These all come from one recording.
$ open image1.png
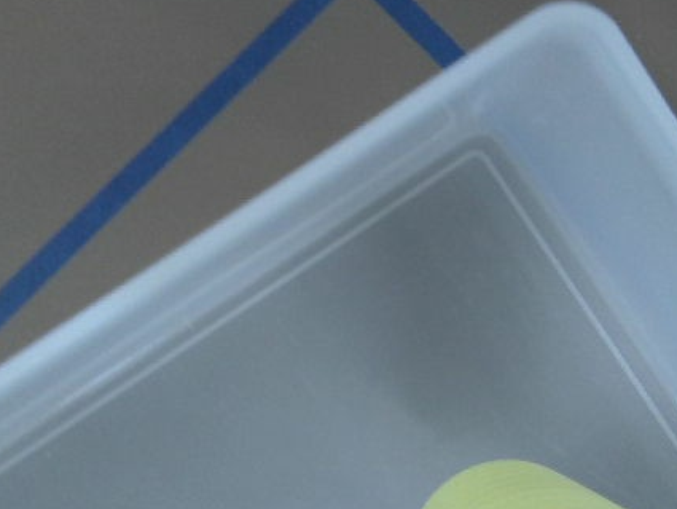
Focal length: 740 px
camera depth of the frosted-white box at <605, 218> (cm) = 23.3
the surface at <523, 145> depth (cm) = 26.0
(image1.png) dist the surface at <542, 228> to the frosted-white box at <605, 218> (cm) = 3.8
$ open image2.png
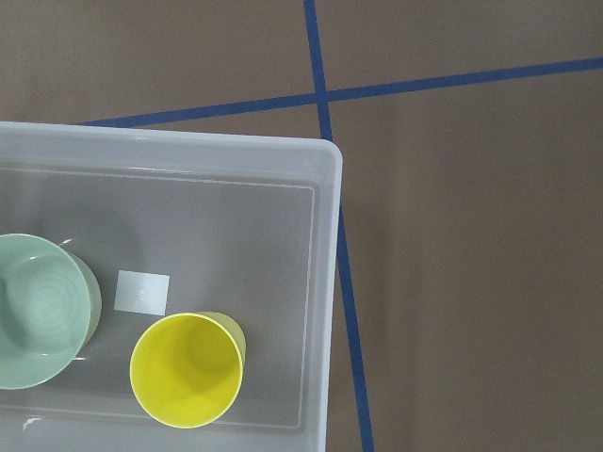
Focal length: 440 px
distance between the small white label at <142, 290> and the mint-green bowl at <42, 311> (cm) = 8.9
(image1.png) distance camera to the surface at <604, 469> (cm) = 26.8
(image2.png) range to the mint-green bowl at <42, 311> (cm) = 38.4
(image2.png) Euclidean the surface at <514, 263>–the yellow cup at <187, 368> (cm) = 29.5
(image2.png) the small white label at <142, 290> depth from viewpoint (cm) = 38.7
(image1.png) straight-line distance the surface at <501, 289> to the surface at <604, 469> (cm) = 7.8
